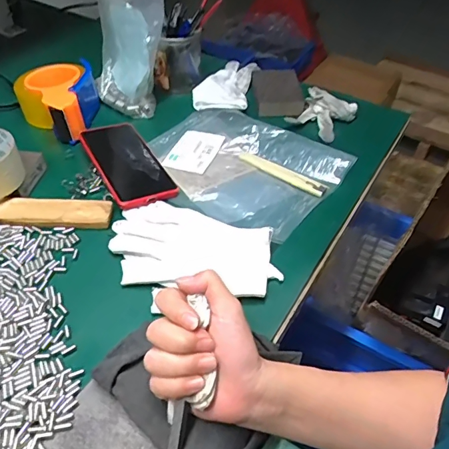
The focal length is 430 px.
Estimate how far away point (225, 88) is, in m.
0.643
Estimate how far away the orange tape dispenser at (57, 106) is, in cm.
59.1
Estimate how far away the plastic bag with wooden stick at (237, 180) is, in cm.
55.1
